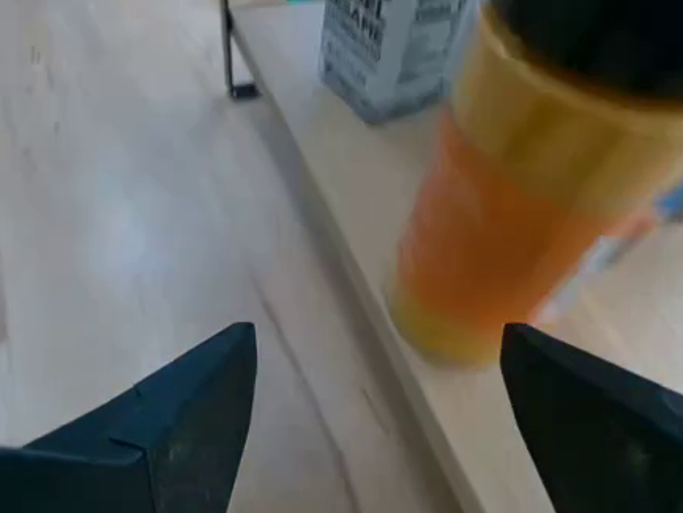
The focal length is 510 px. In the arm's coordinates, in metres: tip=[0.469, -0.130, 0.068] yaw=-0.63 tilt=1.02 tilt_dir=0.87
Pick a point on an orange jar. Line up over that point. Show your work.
Orange jar: pixel (532, 191)
Going straight down, the gripper lands at: (338, 452)
Error right in the picture ≈ 0.021 m
Error up in the picture ≈ 0.013 m
Picture right, in the arm's axes = (cos(yaw), sin(yaw)) = (cos(-0.63), sin(-0.63)) = (0.808, -0.589)
Picture up, in the arm's axes = (-sin(yaw), cos(yaw)) = (0.589, 0.808)
Move = error right · picture right + error up · picture up = 0.021 · (0.808, -0.589) + 0.013 · (0.589, 0.808) = (0.025, -0.002) m
New position = tip + move = (0.469, -0.130) + (0.025, -0.002) = (0.494, -0.132) m
Length of the move = √(0.025² + (-0.002)²) = 0.025 m
Lined up before the move (within 0.02 m)? 0.025 ≥ 0.02, so no
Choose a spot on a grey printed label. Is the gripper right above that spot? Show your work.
Grey printed label: pixel (377, 32)
Going straight down, the gripper lands at: (338, 452)
Error right in the picture ≈ 0.003 m
Error up in the picture ≈ 0.110 m
Picture right, in the arm's axes = (cos(yaw), sin(yaw)) = (cos(-0.63), sin(-0.63)) = (0.808, -0.589)
Picture up, in the arm's axes = (-sin(yaw), cos(yaw)) = (0.589, 0.808)
Move = error right · picture right + error up · picture up = 0.003 · (0.808, -0.589) + 0.110 · (0.589, 0.808) = (0.067, 0.087) m
New position = tip + move = (0.469, -0.130) + (0.067, 0.087) = (0.536, -0.043) m
Length of the move = √(0.067² + 0.087²) = 0.110 m
Lined up (within 0.02 m)? 0.110 ≥ 0.02, so no
